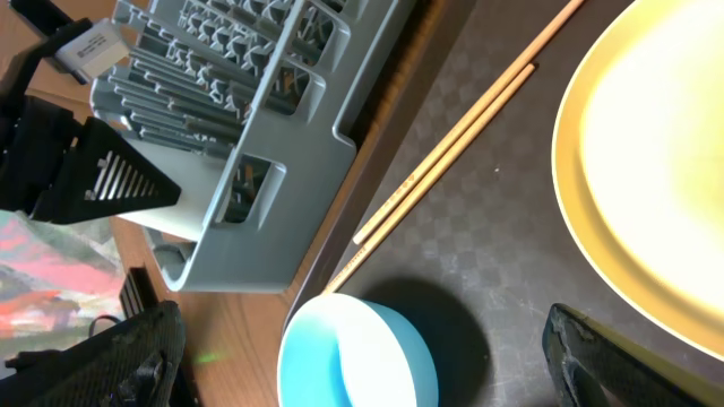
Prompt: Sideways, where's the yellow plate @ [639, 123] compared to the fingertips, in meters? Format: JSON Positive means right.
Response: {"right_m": 0.140}

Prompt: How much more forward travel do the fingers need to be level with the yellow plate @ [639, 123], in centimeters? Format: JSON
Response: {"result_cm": 11.1}

